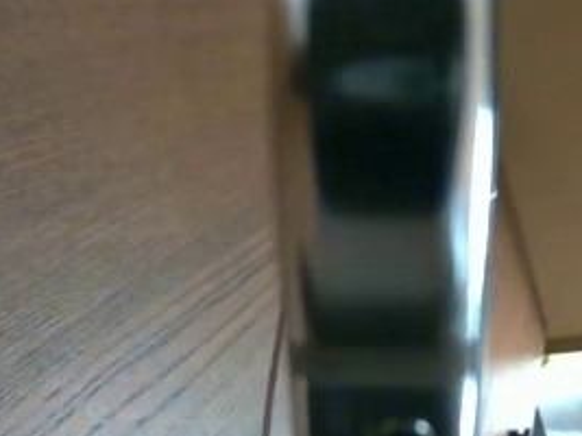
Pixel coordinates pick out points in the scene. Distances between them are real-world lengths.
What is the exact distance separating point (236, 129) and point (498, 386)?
456mm

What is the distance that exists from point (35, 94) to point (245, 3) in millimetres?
176

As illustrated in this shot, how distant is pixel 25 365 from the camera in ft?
0.769

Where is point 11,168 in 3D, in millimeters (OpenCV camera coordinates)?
(-88, -16, 247)

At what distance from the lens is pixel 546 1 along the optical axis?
0.744 m

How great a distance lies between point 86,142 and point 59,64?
0.097ft

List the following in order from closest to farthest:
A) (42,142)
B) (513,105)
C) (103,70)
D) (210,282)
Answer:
(42,142) < (103,70) < (210,282) < (513,105)

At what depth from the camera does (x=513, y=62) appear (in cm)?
79.5

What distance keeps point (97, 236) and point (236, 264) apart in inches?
3.40

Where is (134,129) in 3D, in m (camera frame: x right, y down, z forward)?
(-0.062, -0.036, 0.302)

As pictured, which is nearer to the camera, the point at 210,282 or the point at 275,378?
the point at 210,282

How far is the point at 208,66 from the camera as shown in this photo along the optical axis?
0.359m

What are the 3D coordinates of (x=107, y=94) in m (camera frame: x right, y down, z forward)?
(-0.070, -0.048, 0.293)

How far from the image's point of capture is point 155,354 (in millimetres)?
283

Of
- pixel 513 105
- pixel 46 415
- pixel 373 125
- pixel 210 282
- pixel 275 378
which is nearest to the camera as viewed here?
pixel 373 125

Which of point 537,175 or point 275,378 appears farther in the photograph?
point 537,175

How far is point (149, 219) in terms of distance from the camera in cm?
29.8

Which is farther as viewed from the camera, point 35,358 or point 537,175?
point 537,175

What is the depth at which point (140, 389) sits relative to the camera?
0.894ft

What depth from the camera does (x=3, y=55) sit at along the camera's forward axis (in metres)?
0.254

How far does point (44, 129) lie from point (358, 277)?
228mm

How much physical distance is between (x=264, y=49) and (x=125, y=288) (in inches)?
7.51

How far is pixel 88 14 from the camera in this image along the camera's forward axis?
0.294 m
